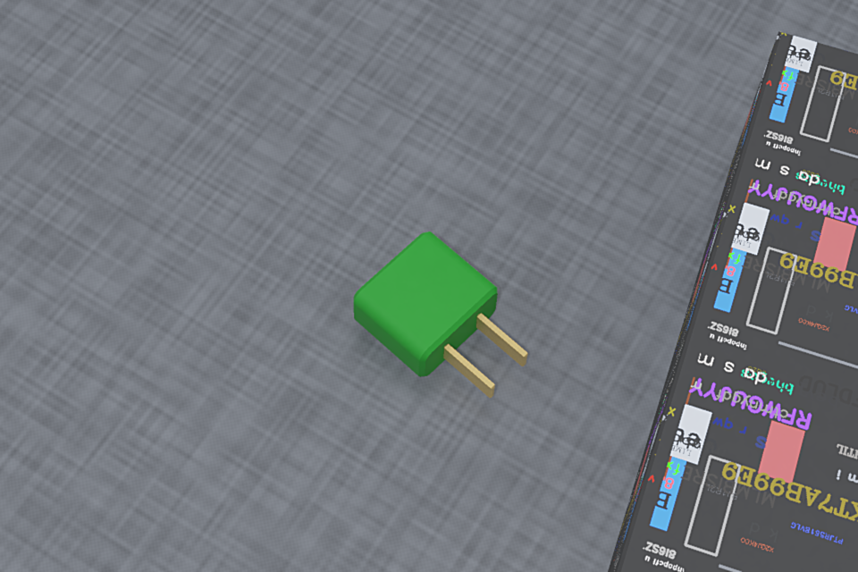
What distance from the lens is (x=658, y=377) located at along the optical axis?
0.41 meters

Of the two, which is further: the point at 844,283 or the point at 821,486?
the point at 844,283

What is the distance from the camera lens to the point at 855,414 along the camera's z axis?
1.115ft

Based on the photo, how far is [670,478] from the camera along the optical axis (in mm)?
332

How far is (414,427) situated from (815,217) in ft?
0.38

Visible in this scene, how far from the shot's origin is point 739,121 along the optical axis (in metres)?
0.45

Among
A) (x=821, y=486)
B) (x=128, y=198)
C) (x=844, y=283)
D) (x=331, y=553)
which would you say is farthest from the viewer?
(x=128, y=198)

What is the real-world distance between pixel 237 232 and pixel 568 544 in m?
0.13

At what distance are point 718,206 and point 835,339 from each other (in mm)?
92

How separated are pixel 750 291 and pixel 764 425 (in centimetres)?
3.4

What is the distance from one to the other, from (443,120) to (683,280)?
0.277 ft

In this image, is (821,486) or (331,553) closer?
(821,486)

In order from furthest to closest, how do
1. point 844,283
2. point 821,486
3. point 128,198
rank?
point 128,198
point 844,283
point 821,486

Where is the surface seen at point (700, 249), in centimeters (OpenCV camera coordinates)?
(7.6, -1.0, 42.8)

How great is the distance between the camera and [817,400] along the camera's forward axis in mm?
341

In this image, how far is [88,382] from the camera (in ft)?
1.33

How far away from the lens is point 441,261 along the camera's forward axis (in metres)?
0.41

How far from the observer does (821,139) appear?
0.37 m

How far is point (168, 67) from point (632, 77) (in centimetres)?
13.8

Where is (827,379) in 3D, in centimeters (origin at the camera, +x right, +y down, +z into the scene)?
(9.0, 2.1, 34.4)

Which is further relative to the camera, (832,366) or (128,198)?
(128,198)

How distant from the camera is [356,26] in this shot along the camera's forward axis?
46.2cm

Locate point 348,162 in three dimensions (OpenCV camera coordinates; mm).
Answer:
(-23, -36, 439)
